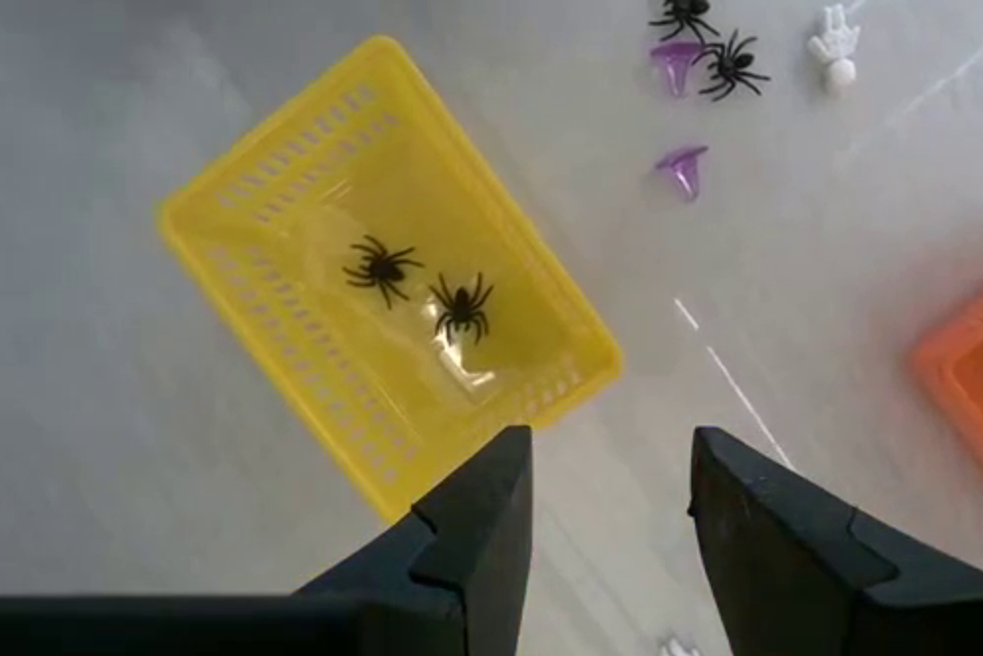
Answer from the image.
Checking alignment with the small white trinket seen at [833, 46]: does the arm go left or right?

Confirmed: right.

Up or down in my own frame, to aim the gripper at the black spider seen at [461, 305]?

In the tool frame, the vertical direction toward the black spider seen at [461, 305] is down.

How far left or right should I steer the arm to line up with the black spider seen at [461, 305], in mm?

For the black spider seen at [461, 305]: 59 millimetres to the left.

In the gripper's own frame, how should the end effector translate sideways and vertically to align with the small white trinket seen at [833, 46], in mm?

To center the small white trinket seen at [833, 46] on the tool axis, the gripper moves 106 millimetres to the right and 83 millimetres up.

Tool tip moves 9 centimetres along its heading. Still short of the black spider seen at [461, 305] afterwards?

Yes

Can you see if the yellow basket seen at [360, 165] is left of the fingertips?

Yes

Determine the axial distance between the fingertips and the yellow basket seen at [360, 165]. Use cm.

That'd be 20.0 centimetres.

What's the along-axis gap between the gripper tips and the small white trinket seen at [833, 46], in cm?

The small white trinket seen at [833, 46]: 21.5 centimetres.

